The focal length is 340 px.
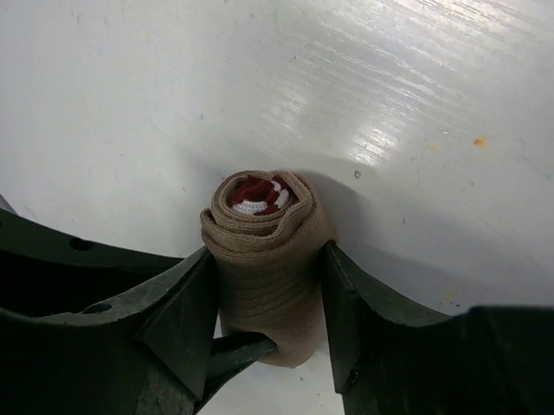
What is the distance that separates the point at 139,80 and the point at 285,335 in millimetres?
162

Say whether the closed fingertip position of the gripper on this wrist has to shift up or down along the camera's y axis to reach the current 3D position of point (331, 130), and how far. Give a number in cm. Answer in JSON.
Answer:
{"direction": "up", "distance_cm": 4.8}

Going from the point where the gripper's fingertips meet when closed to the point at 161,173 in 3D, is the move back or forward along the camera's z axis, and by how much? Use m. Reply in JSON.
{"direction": "forward", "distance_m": 0.062}

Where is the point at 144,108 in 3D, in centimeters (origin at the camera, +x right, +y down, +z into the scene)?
(-8.3, -5.8, 20.1)

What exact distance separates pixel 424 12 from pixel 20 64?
0.331 meters

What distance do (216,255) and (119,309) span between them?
0.169ft

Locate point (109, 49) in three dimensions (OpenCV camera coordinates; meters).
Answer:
(-0.106, -0.095, 0.205)

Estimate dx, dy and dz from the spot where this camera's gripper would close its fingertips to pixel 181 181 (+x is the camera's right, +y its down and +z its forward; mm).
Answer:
(-55, -33, 52)

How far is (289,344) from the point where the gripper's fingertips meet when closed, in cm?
4.4

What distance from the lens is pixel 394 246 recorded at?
13.3 centimetres

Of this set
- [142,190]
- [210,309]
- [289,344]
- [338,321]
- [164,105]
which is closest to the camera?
[338,321]

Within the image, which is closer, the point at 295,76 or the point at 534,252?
the point at 534,252

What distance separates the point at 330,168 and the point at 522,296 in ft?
0.262

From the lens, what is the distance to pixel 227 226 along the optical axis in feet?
0.388

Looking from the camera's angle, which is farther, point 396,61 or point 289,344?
point 289,344

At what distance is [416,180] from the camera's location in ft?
0.393

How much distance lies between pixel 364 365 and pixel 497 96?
0.085 m

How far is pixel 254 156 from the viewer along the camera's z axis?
161mm

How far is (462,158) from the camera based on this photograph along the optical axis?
10.9 centimetres

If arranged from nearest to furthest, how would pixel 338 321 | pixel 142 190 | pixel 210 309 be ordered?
pixel 338 321 < pixel 210 309 < pixel 142 190

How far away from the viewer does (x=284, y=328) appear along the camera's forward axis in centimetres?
14.0

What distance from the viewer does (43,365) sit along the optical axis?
4.4 centimetres

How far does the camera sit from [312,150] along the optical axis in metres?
0.141

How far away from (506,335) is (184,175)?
0.186 metres

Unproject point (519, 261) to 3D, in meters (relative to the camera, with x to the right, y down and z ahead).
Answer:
(0.076, 0.018, 0.108)

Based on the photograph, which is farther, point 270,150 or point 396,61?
point 270,150

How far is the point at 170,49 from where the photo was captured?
0.173 m
